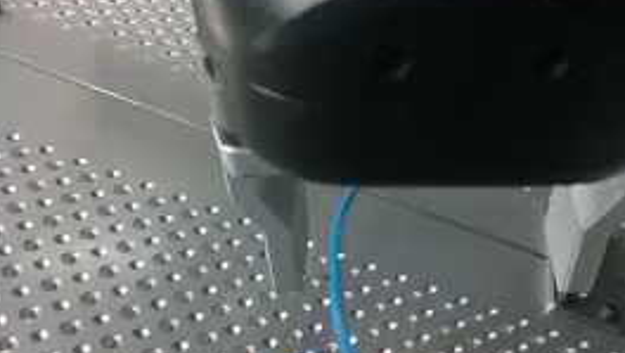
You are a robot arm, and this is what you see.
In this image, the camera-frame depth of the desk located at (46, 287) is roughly 37 cm.
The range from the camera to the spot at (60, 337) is 34 cm.
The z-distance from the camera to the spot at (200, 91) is 52 cm.
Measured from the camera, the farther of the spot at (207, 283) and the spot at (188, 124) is the spot at (188, 124).
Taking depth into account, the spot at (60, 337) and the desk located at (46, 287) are 4 cm apart.
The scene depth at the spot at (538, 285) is 45 cm.
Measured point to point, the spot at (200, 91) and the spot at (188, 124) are 4 cm apart.
